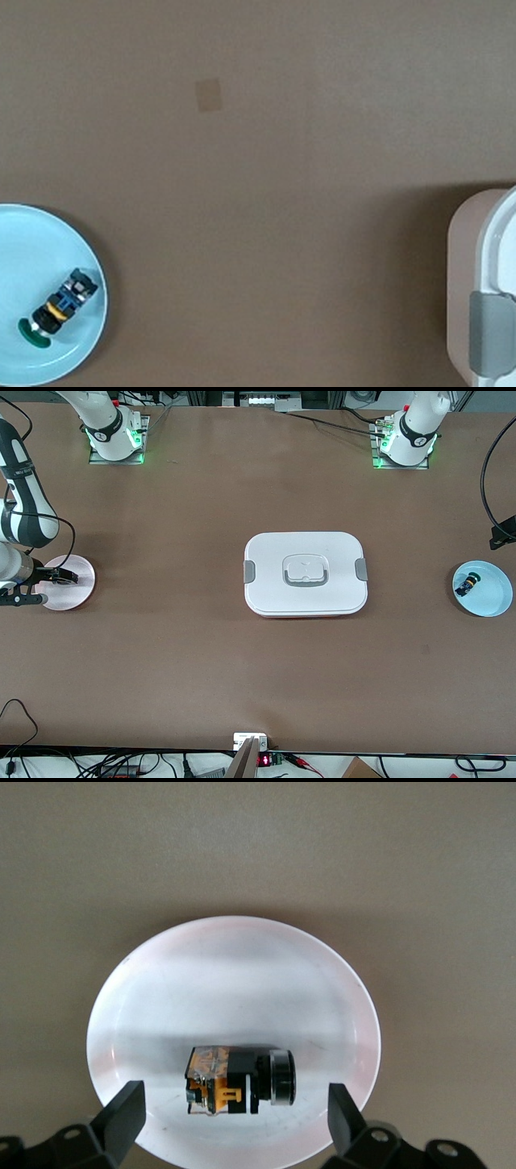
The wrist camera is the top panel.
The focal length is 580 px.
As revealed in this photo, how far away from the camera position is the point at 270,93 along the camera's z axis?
0.570m

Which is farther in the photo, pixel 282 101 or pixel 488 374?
pixel 282 101

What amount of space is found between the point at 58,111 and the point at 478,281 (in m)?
0.404

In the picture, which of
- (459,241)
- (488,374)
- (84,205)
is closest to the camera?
(488,374)

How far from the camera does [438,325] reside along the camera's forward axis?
599 millimetres

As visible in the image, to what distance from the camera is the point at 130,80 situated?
0.560 meters

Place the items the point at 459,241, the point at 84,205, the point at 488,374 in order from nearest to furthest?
1. the point at 488,374
2. the point at 459,241
3. the point at 84,205

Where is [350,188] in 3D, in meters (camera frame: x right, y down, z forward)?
(0.090, -0.004, 0.582)

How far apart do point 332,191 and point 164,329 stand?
8.61 inches

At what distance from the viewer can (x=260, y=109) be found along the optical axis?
0.571 meters

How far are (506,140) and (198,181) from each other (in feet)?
0.995

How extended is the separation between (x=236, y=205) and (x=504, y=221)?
0.803 feet

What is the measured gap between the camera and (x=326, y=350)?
593 mm

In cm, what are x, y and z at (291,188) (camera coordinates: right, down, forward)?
(3.2, -0.4, 57.8)

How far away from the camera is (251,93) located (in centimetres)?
56.9

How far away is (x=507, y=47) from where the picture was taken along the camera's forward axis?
1.909 ft

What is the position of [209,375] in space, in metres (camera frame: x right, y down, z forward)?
(-0.051, 0.189, 0.587)

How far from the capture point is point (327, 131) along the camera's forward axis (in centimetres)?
57.6

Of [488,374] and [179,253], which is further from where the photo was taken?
[179,253]

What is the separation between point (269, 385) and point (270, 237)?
6.10 inches

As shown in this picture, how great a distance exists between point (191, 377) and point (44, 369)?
15.0cm

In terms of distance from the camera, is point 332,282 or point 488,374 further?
point 332,282

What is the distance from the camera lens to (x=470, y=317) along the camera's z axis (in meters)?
0.458
